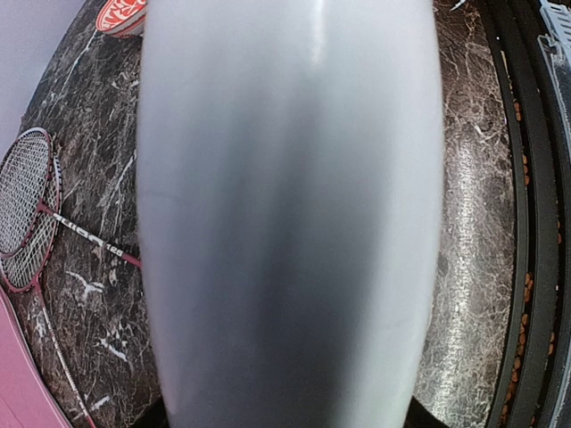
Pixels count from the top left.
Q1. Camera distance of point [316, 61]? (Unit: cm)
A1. It's 4.1 cm away.

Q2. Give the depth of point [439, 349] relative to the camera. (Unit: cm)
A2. I'd estimate 17.0 cm.

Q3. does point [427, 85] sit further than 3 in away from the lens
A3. nope

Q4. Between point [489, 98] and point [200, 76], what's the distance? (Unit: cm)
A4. Straight line: 24.6 cm.

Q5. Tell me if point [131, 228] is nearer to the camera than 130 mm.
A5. nope

